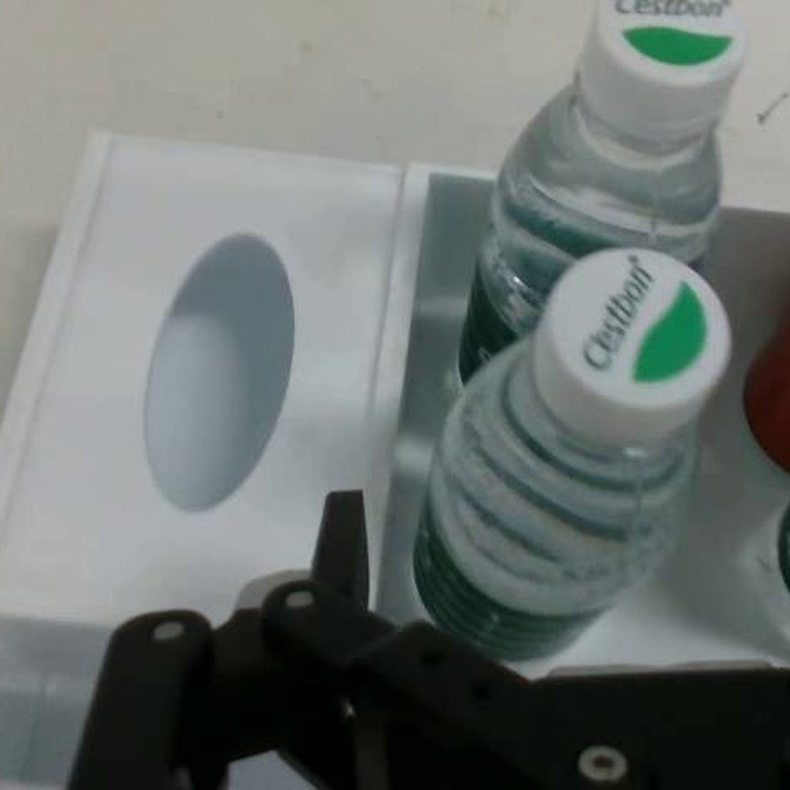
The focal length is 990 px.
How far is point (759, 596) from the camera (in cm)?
33.6
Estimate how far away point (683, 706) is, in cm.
11.0
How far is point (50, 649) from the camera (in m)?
0.271
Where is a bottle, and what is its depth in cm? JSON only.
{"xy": [565, 460], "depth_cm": 18.6}
